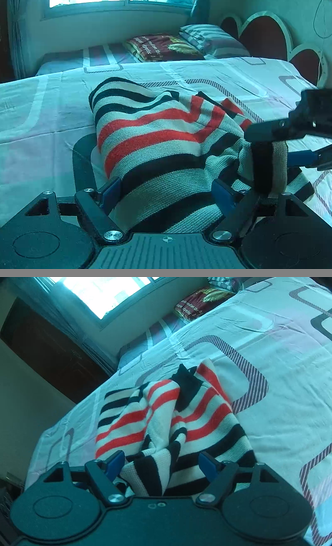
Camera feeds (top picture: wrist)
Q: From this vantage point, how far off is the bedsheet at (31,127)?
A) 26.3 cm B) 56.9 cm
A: A
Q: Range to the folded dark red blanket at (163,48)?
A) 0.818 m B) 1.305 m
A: B
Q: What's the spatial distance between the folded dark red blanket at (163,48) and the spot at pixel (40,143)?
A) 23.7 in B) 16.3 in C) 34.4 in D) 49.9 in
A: D
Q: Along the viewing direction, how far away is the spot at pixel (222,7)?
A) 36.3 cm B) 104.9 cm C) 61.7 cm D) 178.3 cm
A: D
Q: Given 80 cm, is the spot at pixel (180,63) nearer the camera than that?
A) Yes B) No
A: A
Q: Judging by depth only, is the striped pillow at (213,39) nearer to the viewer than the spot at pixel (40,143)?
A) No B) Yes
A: A
